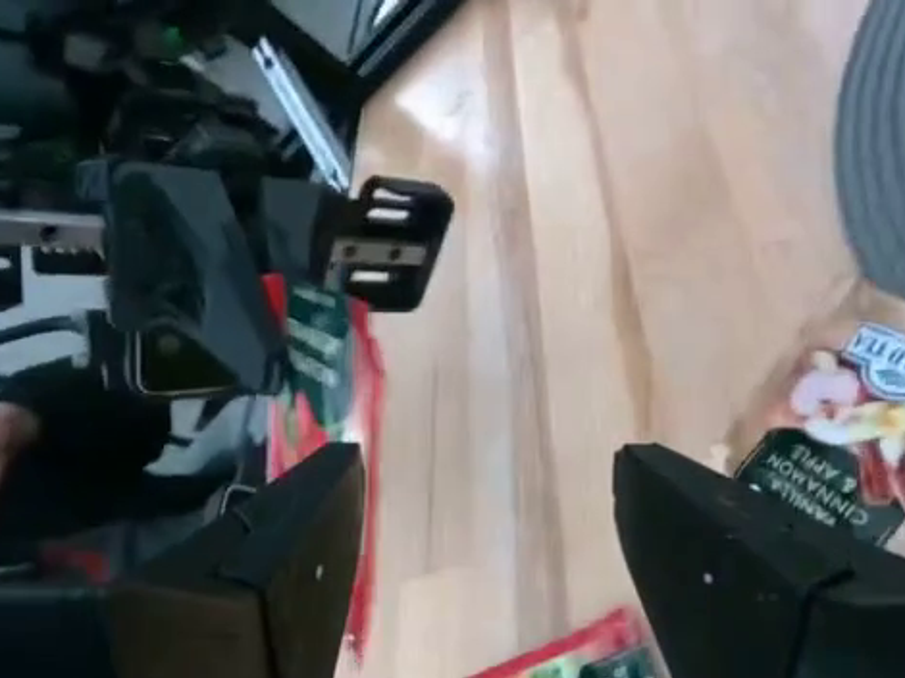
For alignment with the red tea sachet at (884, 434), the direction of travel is right.
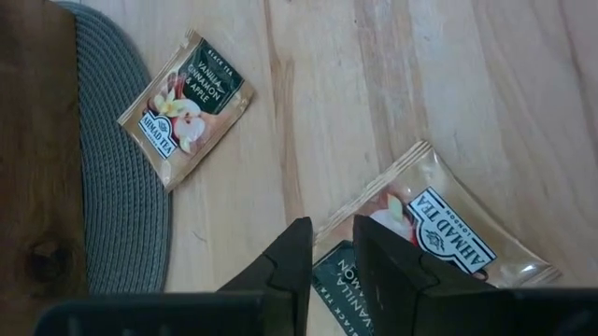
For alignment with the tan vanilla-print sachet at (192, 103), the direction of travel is left.
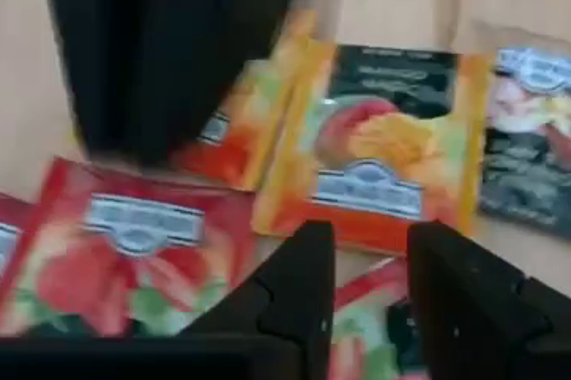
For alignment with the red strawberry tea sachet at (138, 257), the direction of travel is left.
